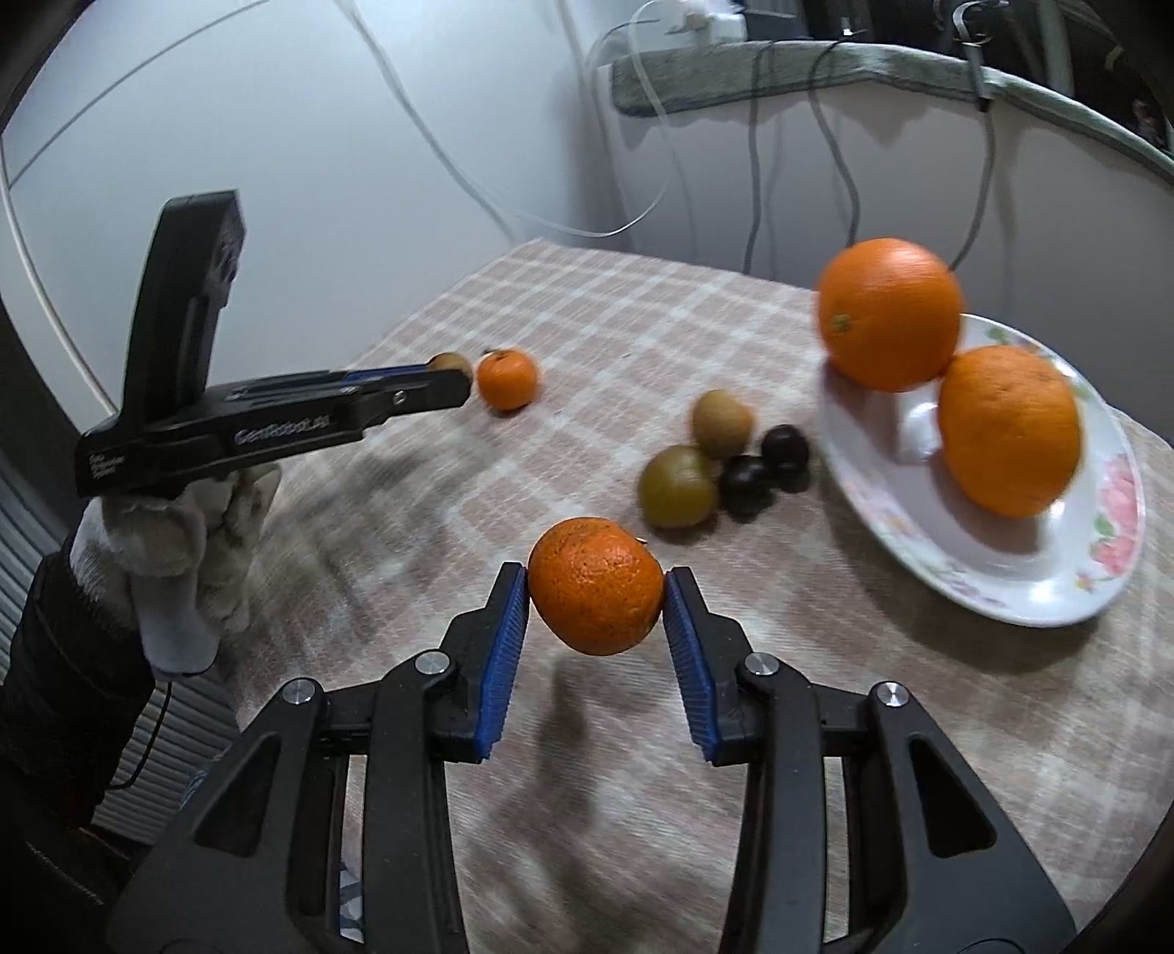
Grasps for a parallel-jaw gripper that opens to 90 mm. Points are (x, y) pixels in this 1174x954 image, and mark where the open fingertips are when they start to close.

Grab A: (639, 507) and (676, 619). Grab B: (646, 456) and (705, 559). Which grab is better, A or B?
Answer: B

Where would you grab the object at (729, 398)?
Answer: [[685, 430], [743, 528]]

